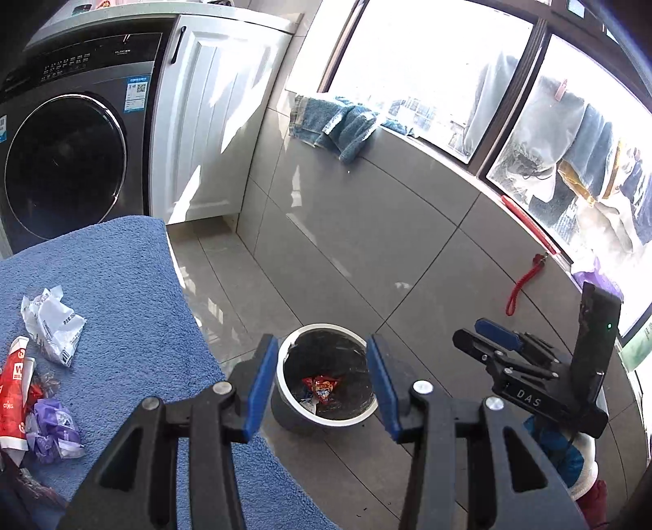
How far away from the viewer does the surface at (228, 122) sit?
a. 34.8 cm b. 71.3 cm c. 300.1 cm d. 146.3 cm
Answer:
b
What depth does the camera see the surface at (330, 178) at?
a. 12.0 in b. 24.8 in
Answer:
b
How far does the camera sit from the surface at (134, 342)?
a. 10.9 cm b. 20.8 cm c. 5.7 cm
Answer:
b
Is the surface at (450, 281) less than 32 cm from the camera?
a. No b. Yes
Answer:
a
